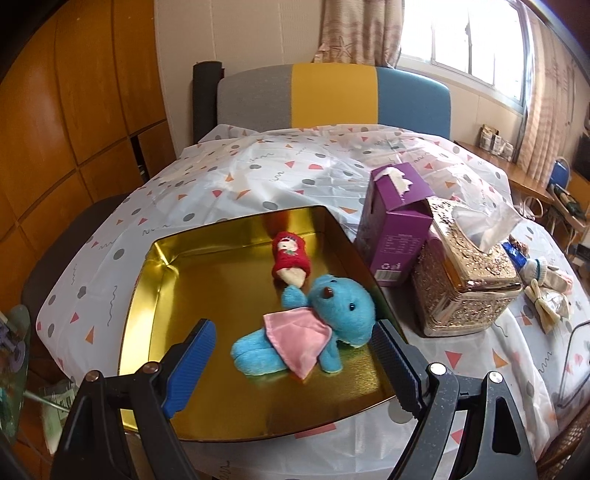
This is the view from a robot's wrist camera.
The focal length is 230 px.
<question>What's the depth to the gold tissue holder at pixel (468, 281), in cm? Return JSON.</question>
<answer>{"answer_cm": 16.8}</answer>
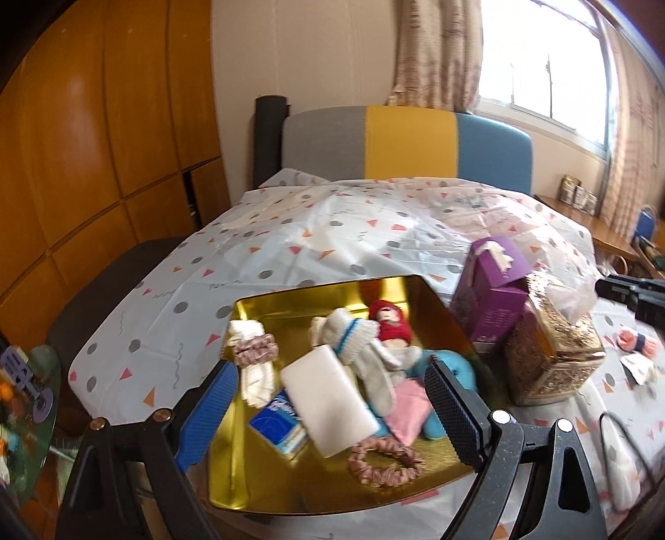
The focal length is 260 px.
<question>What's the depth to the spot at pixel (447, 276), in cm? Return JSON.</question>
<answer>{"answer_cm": 45.5}</answer>
